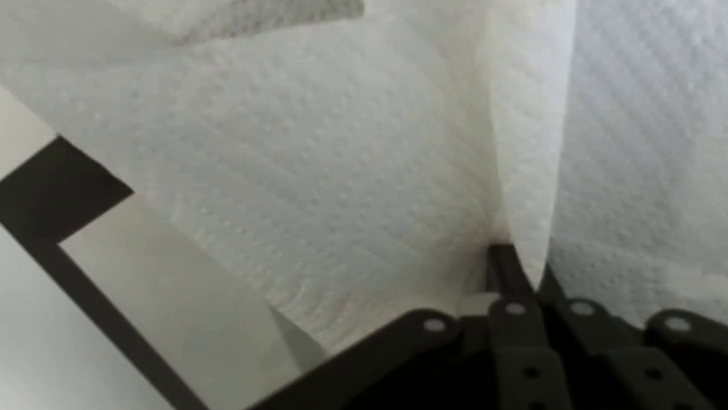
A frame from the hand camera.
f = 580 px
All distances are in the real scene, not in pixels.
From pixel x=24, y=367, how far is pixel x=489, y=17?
~277 mm
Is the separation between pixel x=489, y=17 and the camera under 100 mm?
no
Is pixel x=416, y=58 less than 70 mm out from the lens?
no
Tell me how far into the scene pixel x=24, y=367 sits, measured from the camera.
The camera is 295 mm from pixel x=24, y=367.
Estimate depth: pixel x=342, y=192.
Around 165 mm.
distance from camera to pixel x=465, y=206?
Approximately 163 mm.
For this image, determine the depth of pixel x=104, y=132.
166 mm or so.
